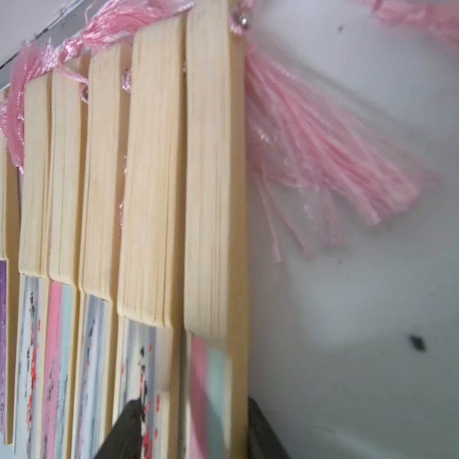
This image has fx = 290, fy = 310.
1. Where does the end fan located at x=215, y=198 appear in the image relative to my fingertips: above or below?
above
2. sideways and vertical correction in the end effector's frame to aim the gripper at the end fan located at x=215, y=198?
0.7 centimetres right, 6.2 centimetres up
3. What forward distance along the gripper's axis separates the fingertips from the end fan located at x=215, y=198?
2.6 centimetres
